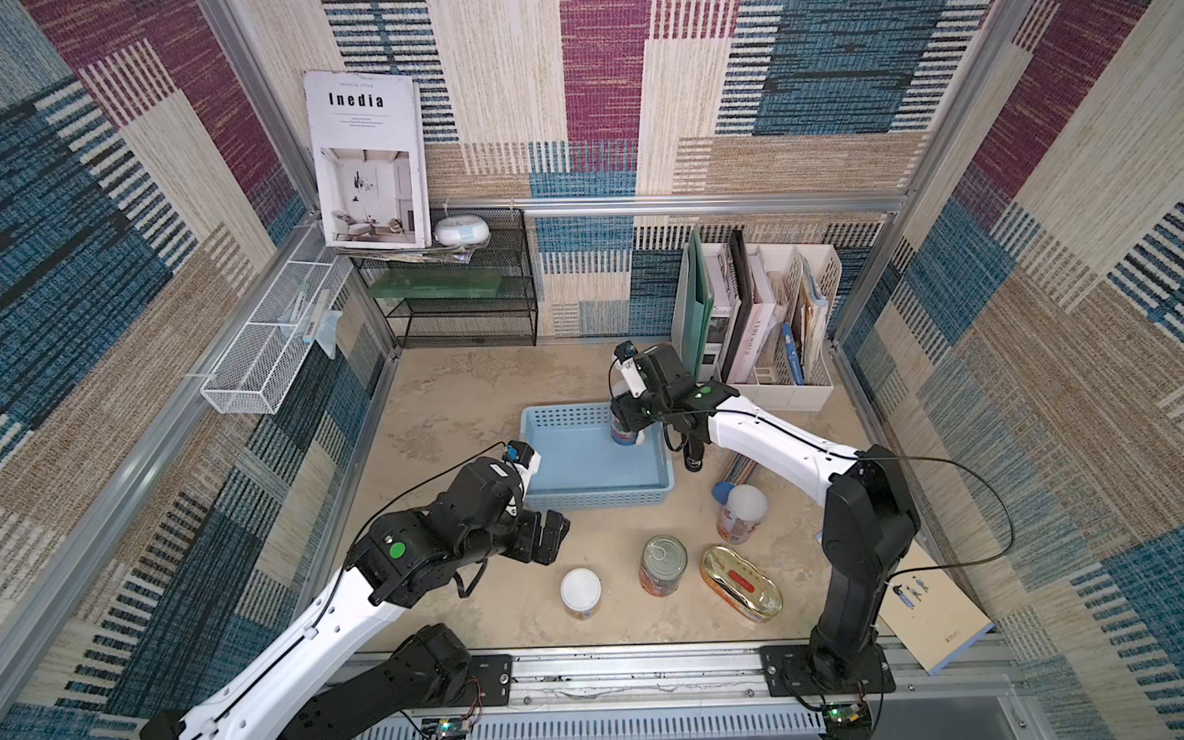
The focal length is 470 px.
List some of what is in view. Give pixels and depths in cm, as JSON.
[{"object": "Inedia magazine", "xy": [371, 149], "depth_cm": 78.3}, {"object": "white round device", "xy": [457, 229], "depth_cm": 87.0}, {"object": "black wire mesh shelf", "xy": [507, 319], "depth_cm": 121.4}, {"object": "green tray on shelf", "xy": [459, 283], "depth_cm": 103.6}]
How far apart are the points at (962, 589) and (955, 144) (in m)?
0.811
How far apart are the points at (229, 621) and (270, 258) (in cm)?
59.5
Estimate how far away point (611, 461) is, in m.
1.029
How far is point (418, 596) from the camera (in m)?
0.456
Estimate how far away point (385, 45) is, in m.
0.747
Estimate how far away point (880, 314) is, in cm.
109.9
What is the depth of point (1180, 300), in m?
0.530
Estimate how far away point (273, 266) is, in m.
0.810
